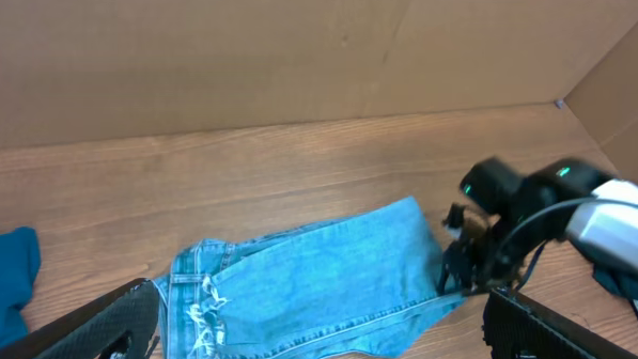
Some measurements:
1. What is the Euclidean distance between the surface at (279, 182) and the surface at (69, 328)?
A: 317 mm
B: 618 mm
B: 618 mm
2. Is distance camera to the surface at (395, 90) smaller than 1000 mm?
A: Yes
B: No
A: Yes
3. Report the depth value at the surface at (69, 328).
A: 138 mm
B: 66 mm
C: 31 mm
B: 66 mm
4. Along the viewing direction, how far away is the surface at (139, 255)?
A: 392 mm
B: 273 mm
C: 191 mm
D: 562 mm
D: 562 mm
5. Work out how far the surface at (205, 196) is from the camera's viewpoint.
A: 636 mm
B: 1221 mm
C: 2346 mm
A: 636 mm
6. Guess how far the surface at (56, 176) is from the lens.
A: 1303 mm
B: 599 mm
B: 599 mm
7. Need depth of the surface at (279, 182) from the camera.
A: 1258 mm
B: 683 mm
B: 683 mm
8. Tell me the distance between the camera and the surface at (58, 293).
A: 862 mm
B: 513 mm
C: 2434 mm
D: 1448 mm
B: 513 mm
